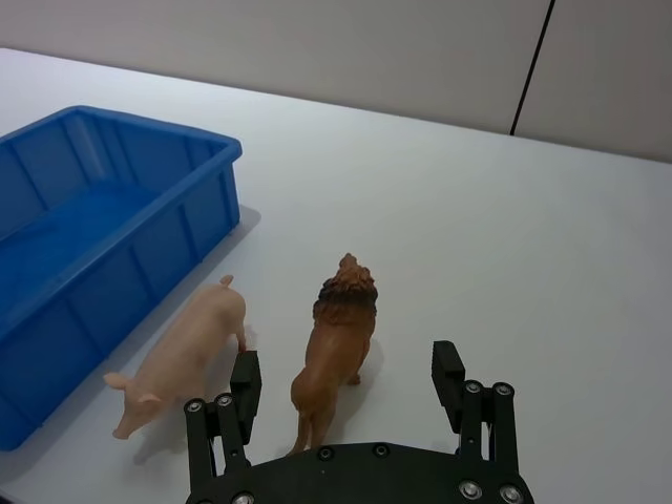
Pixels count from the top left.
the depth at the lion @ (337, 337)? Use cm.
20.6 cm
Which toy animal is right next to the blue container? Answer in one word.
Pig
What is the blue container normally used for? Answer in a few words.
Holding or storing things
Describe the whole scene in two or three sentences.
A toy pig and a toy lion stand on a white surface, with a blue plastic bin on the left. A black two-fingered gripper reaches in from the bottom of the view, with the lion between its fingers. A plain pale wall runs along the back.
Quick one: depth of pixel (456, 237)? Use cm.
34.6 cm
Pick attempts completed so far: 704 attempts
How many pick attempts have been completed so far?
So far, 704 attempts have been completed.
